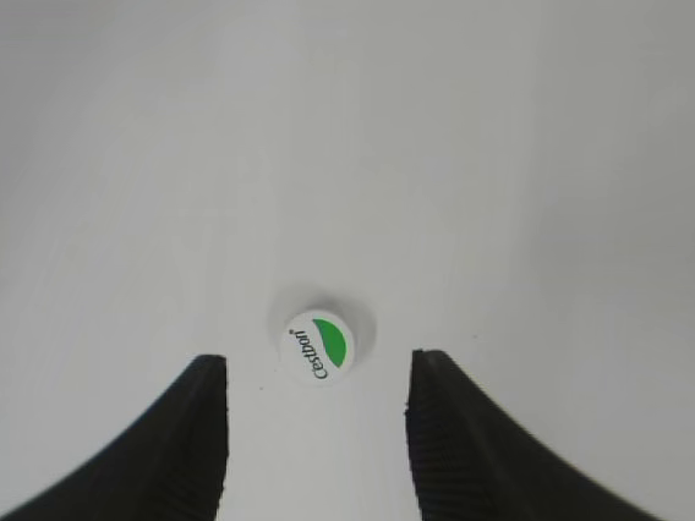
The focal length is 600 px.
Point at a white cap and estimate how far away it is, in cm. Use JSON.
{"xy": [316, 341], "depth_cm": 22.2}
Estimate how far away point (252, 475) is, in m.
0.235
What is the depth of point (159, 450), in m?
0.082
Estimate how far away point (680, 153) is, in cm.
23.6
